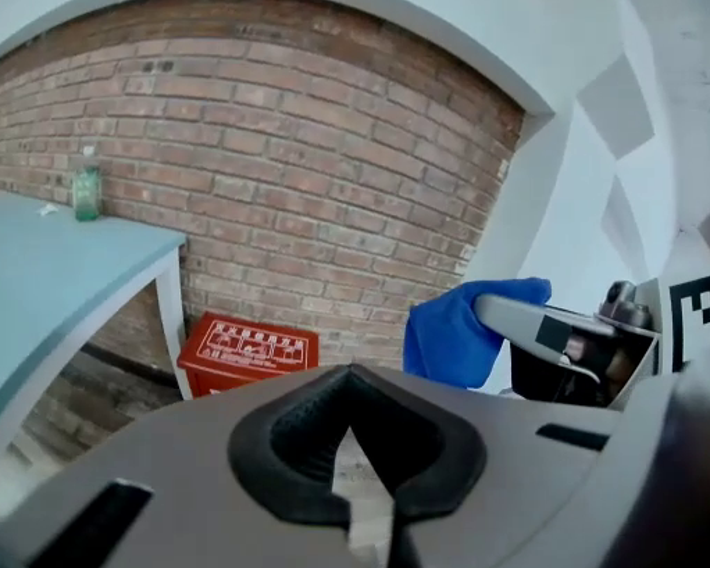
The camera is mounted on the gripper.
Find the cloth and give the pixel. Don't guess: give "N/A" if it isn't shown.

[463, 327]

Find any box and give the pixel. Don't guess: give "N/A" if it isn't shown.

[249, 347]

